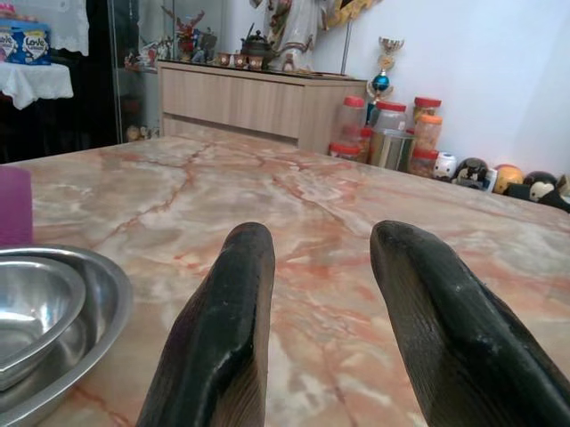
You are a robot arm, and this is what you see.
Question: For this image, is the camera closer to pixel column 402, row 334 or not, when compared with pixel column 363, row 117?
Answer: yes

Question: Please identify which of pixel column 336, row 173 and pixel column 264, row 112 is nearest the camera. Reply in plain English.
Answer: Pixel column 336, row 173 is in front.

Question: What's the depth of pixel column 275, row 220 in this frame (millimeters)? No need to be exact. Reply in plain English.
Answer: Roughly 493 mm.

Question: From where this photo was taken, how far away is pixel column 370, row 178 (millimeters)? No need to be exact. Reply in plain English.
Answer: Depth: 742 mm.

Question: depth from camera for pixel column 346, row 253
Use millimeters. No need to be exact. Reply in plain English.
Answer: The camera is 427 mm from pixel column 346, row 253.

